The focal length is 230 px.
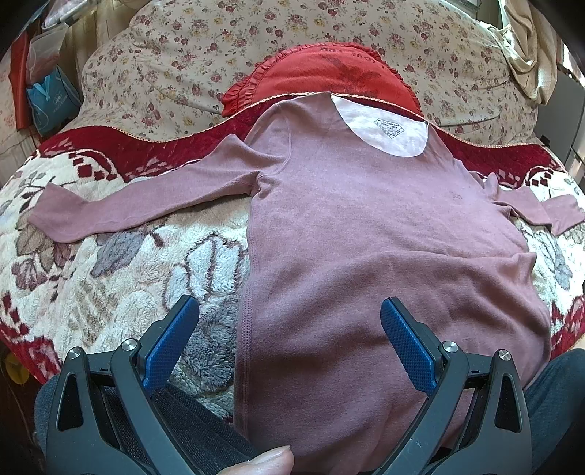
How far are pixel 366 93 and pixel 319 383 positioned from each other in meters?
0.424

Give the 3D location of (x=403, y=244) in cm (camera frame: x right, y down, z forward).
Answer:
(10.7, 0.7, 19.2)

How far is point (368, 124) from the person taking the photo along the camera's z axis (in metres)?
0.297

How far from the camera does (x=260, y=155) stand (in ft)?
0.851

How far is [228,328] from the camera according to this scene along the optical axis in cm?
15.0

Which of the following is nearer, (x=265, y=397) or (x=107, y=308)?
(x=265, y=397)

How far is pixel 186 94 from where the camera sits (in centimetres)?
41.0

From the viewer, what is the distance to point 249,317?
0.412 ft

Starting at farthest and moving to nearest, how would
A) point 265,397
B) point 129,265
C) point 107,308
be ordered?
point 129,265
point 107,308
point 265,397

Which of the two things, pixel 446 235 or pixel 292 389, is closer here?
pixel 292 389

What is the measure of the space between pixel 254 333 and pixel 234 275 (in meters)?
0.065

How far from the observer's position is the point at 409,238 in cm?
19.7

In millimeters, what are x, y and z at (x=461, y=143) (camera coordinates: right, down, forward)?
(397, -218, 371)

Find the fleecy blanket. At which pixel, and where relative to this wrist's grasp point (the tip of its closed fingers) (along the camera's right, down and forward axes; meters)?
[109, 284], offset (-0.175, 0.011, 0.034)

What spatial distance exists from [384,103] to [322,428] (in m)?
0.435

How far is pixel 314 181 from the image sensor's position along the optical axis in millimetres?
247

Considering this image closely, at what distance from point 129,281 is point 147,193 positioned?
0.141m

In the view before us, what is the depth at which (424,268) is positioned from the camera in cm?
16.1
